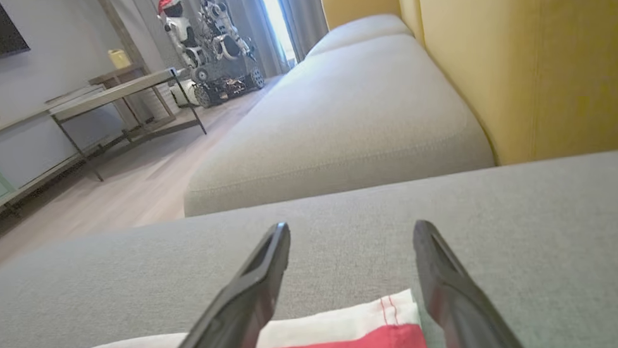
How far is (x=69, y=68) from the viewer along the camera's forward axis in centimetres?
281.7

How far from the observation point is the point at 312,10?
3445 millimetres

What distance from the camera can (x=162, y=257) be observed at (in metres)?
0.327

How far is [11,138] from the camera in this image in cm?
204.8

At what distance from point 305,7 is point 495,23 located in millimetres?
3408

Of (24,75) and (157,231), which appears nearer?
(157,231)

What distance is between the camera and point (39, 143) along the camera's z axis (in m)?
2.199

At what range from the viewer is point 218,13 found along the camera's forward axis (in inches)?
128.52

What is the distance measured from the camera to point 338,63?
1.081 m

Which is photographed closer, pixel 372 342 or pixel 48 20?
pixel 372 342

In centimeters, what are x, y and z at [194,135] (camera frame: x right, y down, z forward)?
(-83.2, -27.2, 244.3)

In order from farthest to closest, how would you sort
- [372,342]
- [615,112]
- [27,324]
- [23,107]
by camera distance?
[23,107] → [615,112] → [27,324] → [372,342]

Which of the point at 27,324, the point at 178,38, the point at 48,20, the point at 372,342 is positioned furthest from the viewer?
the point at 178,38

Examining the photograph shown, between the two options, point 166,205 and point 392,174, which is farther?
point 166,205

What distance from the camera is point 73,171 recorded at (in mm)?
2684

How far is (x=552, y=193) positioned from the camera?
22.4cm

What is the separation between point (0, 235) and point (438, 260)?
8.467 feet

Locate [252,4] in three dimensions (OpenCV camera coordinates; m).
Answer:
(-0.576, -1.748, 3.503)

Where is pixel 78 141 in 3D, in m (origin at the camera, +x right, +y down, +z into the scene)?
(-1.619, -0.221, 2.394)

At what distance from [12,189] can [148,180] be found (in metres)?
0.848

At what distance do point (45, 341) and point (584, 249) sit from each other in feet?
1.358

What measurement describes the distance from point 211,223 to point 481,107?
0.459 metres

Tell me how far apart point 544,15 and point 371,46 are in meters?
0.939
